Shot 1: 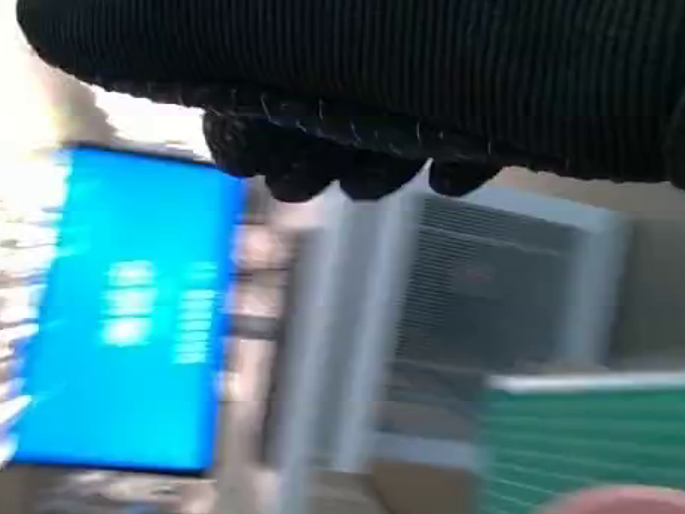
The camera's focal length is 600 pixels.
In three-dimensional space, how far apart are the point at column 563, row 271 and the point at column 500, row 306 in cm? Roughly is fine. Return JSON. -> {"estimate_cm": 5}
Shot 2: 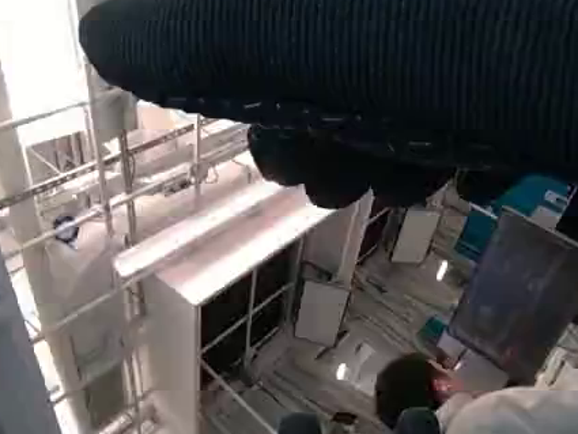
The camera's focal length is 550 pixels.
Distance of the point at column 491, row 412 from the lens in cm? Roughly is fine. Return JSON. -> {"estimate_cm": 83}
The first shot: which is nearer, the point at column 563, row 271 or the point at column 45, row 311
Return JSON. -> {"estimate": "point at column 563, row 271"}
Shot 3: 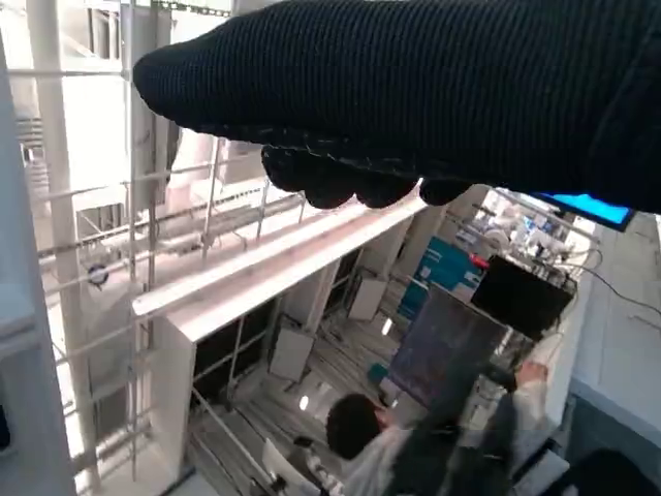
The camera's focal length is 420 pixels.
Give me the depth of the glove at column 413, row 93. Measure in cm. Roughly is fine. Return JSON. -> {"estimate_cm": 6}
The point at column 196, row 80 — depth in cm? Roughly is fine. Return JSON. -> {"estimate_cm": 7}
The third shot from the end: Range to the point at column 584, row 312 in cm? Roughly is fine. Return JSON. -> {"estimate_cm": 44}
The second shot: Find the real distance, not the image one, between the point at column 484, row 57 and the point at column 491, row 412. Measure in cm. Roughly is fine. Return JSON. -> {"estimate_cm": 90}
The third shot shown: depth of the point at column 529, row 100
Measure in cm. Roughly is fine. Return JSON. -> {"estimate_cm": 5}
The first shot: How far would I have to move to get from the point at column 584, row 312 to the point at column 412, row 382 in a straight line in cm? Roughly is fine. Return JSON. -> {"estimate_cm": 13}
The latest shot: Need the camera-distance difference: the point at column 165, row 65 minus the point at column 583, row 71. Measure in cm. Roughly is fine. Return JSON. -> {"estimate_cm": 3}
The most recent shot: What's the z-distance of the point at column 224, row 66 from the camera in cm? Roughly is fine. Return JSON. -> {"estimate_cm": 7}
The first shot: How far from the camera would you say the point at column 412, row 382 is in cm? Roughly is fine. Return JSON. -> {"estimate_cm": 45}
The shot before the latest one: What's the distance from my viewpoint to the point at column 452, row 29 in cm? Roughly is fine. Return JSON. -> {"estimate_cm": 6}
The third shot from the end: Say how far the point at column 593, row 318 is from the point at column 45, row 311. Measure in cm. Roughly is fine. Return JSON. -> {"estimate_cm": 64}
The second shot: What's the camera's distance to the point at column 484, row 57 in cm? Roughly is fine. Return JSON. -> {"estimate_cm": 6}
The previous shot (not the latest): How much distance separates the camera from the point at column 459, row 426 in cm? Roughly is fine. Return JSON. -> {"estimate_cm": 86}
